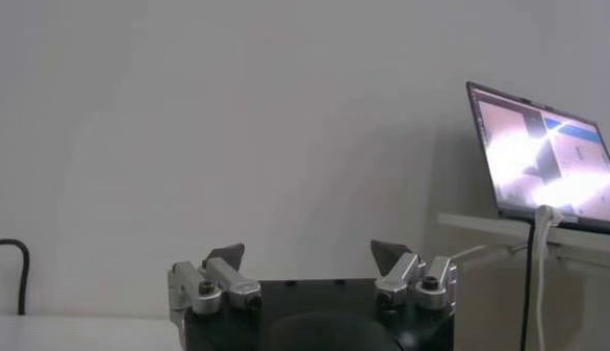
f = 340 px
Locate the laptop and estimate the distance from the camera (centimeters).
548,160, 66cm

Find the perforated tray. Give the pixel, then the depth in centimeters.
This image doesn't seem to have a perforated tray in it.

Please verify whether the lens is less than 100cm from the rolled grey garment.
I can't tell, because I don't see any rolled grey garment.

